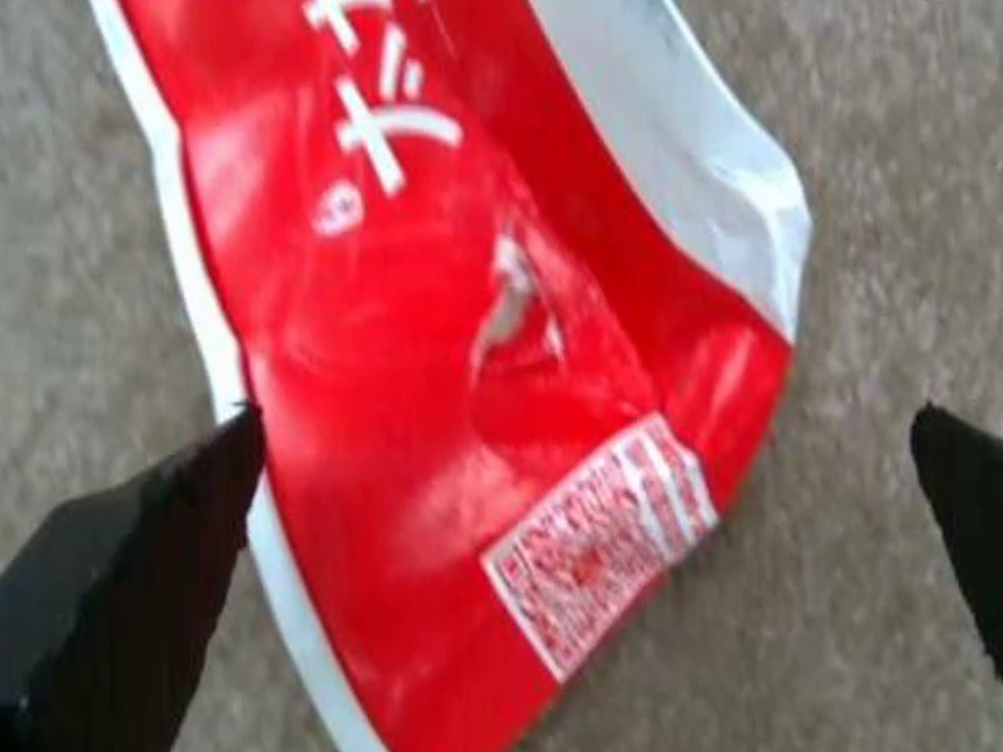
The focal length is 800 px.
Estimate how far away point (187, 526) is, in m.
0.101
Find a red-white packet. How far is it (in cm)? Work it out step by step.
Pixel: (490, 238)
Edges: (206, 372), (803, 196)
Size in the image = sqrt((803 - 206)^2 + (372 - 196)^2) = 622 px
True size: about 10.9 cm
Depth = focal length * true size / size in the image = 800 * 10.9 / 622 = 14.0 cm
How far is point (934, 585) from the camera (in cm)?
16.6
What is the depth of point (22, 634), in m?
0.074
